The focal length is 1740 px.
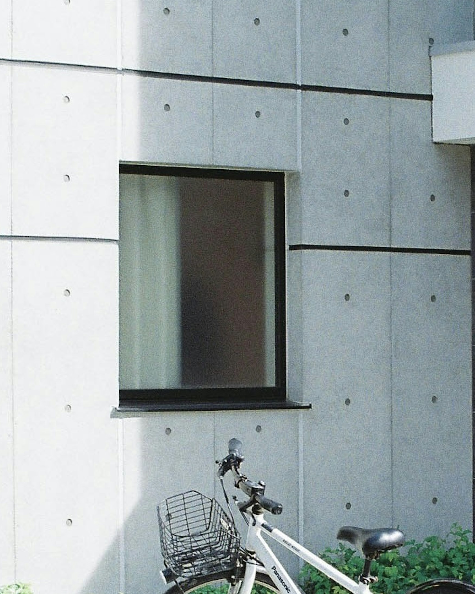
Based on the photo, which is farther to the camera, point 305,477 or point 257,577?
point 305,477

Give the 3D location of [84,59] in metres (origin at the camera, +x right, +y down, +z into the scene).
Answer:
(-0.82, -1.27, 9.50)

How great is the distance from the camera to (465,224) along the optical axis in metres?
10.7

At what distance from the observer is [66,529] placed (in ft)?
30.5

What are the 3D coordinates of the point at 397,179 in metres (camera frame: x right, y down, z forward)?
(0.96, -0.71, 10.51)

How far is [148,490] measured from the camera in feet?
31.5

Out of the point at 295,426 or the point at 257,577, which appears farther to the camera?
the point at 295,426

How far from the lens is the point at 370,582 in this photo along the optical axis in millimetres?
7607

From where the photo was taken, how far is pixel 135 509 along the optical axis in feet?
31.3

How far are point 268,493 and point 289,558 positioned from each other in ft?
1.31

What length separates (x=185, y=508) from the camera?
8021mm

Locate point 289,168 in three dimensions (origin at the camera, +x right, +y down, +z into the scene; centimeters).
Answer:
(30, -74, 1016)

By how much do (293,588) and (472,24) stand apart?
14.7 ft

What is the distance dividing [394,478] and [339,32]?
2675 millimetres

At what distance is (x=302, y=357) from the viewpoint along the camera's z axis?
1012 centimetres

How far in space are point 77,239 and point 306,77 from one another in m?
1.80

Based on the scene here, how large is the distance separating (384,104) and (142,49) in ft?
5.35

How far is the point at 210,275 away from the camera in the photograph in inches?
399

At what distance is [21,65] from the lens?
9.30 metres

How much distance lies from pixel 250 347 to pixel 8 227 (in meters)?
1.76
